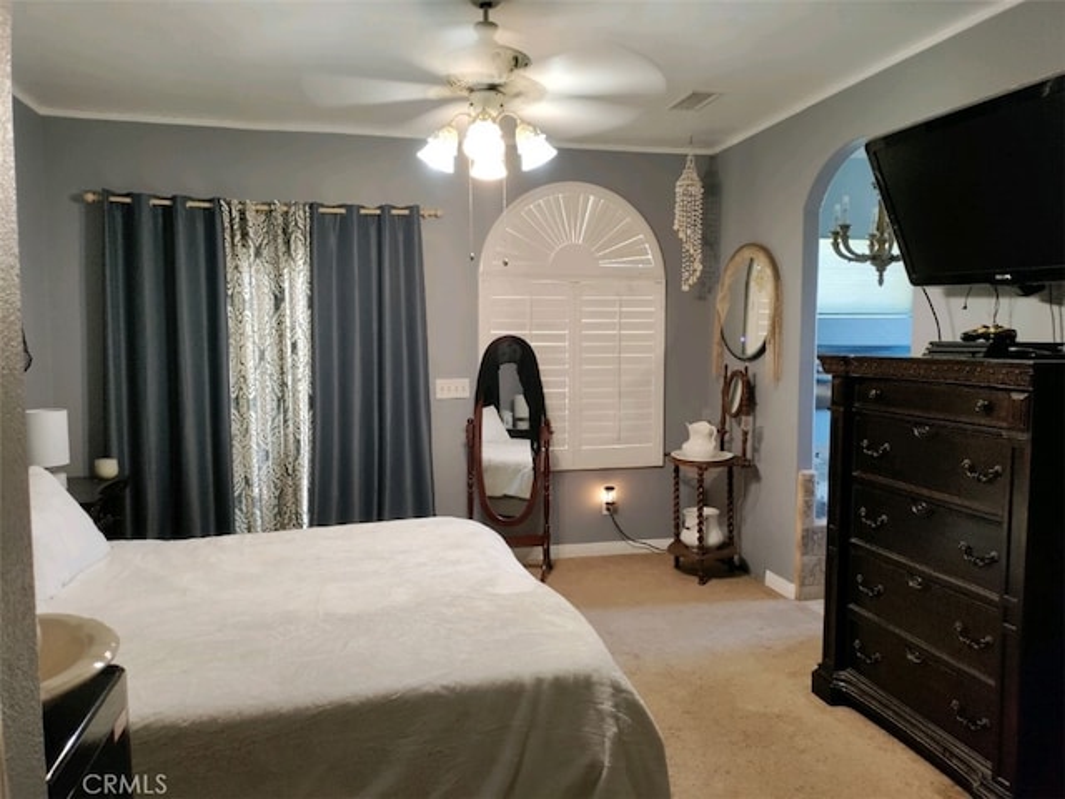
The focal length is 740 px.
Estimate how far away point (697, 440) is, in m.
4.258
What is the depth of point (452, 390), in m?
4.457
